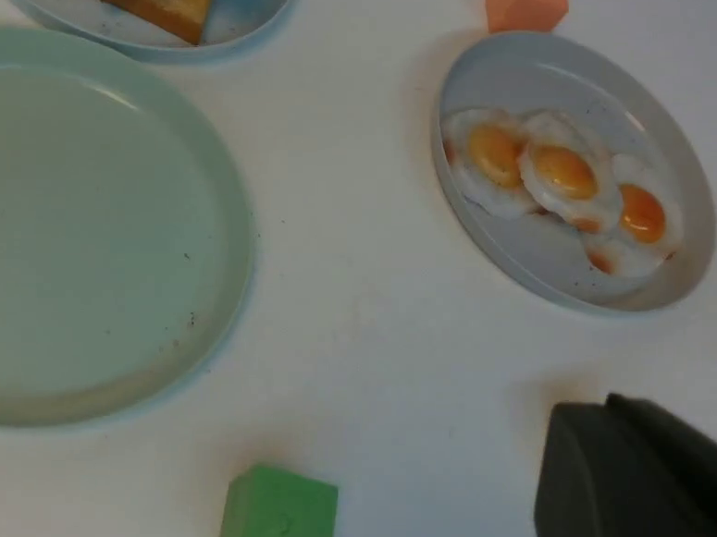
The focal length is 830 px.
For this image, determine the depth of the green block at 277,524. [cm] around 30 cm
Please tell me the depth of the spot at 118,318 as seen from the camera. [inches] around 13 in
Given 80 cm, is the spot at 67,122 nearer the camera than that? yes
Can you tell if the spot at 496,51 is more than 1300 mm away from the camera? no
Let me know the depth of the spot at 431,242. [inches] around 17 in
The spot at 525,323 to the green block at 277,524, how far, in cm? around 19 cm
